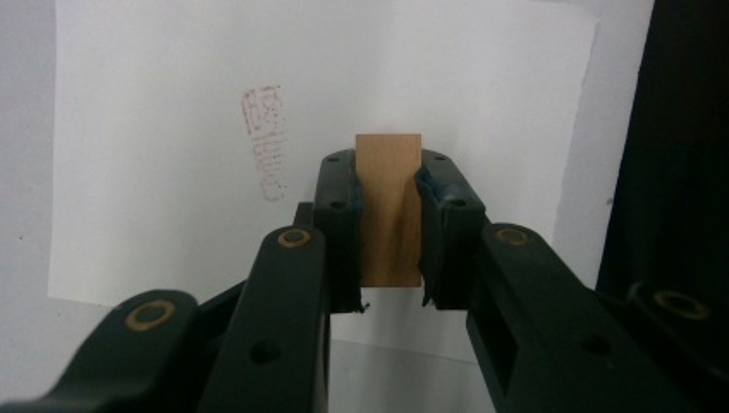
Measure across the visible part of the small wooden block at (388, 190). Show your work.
Real span ≈ 4.0 cm
Edge pixels: (388, 135), (388, 286)
Span in the image = 286 − 135 = 151 px
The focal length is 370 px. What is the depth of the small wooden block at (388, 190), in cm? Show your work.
Depth = focal length × real span ÷ span in the image = 370 × 4.0 ÷ 151 = 9.8 cm
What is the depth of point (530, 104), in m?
0.10
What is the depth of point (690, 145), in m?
0.10
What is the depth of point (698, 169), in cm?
10.3
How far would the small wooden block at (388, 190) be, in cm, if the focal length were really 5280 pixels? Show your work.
Depth = focal length × real span ÷ span in the image = 5280 × 4.0 ÷ 151 = 139.9 cm
